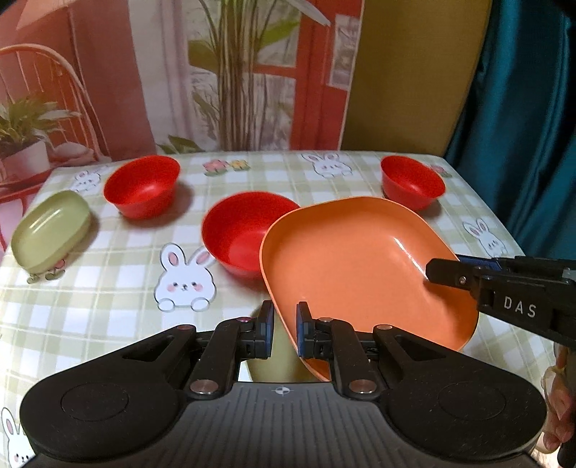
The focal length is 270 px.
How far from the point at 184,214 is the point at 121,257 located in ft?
0.346

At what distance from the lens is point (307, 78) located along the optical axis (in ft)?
1.321

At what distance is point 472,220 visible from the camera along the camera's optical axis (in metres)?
0.397

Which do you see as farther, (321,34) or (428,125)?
(428,125)

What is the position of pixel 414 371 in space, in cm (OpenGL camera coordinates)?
(3.7, -3.5, -6.0)

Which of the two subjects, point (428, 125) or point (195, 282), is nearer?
point (195, 282)

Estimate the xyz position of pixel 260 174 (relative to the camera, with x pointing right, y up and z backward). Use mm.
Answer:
(-31, 107, -422)

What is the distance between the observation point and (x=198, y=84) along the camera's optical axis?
0.383 meters

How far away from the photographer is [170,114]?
422mm

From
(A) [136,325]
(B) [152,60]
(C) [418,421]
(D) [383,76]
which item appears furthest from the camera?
(D) [383,76]

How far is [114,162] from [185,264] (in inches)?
12.08

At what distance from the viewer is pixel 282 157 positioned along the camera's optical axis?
461 mm

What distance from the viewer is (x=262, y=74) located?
0.389 meters

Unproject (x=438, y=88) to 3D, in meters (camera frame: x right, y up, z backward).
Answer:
(0.326, 0.317, -0.416)

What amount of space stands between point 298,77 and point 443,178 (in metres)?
0.351

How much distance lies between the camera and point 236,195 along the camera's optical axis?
30.3 cm

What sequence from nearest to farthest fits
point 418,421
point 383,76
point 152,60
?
point 418,421 < point 152,60 < point 383,76

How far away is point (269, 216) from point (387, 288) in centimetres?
17.1

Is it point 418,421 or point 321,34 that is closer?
point 418,421

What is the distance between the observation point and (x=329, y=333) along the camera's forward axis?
0.098 metres

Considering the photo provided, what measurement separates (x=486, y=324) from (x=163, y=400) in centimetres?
39.1

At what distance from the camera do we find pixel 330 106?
450mm

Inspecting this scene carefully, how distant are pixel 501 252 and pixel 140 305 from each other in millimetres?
550
